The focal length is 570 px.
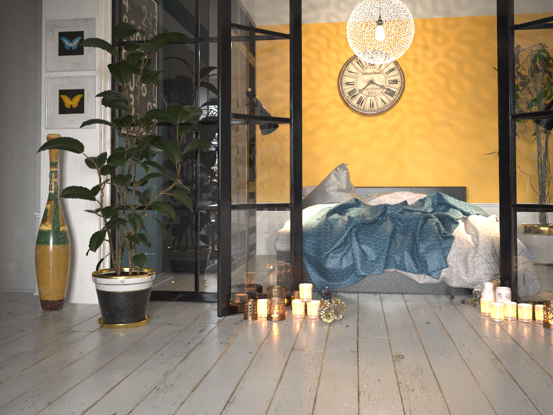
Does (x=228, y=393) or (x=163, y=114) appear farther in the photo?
(x=163, y=114)

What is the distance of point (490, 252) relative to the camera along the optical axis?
400cm

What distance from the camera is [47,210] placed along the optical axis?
3607mm

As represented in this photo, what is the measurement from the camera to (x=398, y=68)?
6206mm

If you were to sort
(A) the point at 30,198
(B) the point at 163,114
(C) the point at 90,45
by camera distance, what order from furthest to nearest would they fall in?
(A) the point at 30,198 > (B) the point at 163,114 > (C) the point at 90,45

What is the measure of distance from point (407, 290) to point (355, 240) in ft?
1.77

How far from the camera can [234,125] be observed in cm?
344

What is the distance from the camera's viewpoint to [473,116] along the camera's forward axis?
242 inches

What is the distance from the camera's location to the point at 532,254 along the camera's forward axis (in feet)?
11.4

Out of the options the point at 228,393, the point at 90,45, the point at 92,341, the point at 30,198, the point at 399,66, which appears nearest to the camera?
the point at 228,393

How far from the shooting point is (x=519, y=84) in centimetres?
349

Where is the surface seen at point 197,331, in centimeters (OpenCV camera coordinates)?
(-43, 67, 313)

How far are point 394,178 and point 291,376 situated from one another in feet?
13.8

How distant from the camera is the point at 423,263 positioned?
13.3ft

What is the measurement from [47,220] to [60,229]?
97mm

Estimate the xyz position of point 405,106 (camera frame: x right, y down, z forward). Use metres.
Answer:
(1.43, -1.11, 6.25)

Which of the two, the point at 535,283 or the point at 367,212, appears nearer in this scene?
the point at 535,283

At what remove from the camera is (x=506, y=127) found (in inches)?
140

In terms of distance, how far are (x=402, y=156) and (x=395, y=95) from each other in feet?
2.25

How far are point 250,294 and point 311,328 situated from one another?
518 millimetres

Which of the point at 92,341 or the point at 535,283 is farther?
the point at 535,283

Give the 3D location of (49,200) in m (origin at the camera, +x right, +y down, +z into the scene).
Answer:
(-1.44, -0.04, 3.62)

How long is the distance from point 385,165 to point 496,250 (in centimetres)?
244
